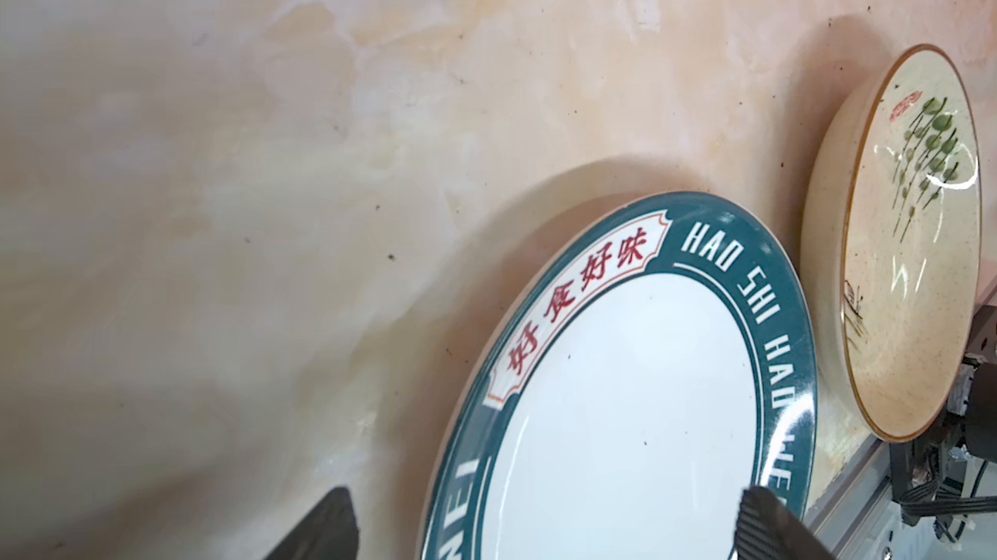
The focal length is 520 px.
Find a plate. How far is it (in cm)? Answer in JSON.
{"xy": [893, 213], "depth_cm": 28.3}
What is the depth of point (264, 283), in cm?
11.0
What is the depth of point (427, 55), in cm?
12.9
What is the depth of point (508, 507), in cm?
14.5
